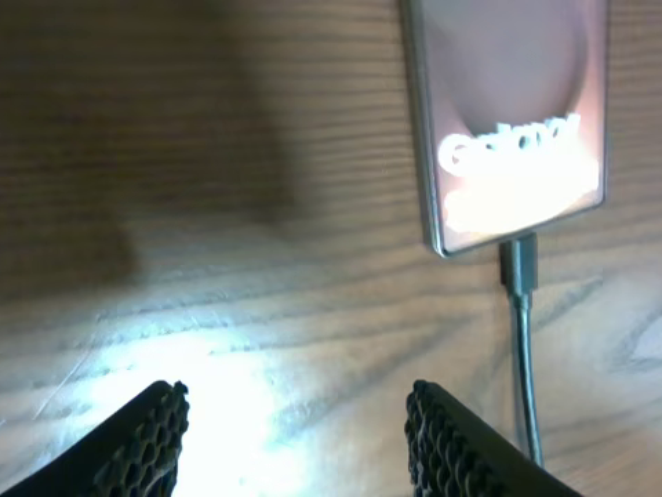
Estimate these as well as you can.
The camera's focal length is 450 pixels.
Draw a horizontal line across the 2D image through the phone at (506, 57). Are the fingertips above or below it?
below
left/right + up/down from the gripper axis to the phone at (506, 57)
right 6.8 centimetres, then up 6.5 centimetres
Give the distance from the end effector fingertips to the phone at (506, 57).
12.7 centimetres
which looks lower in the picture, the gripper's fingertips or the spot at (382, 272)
the gripper's fingertips
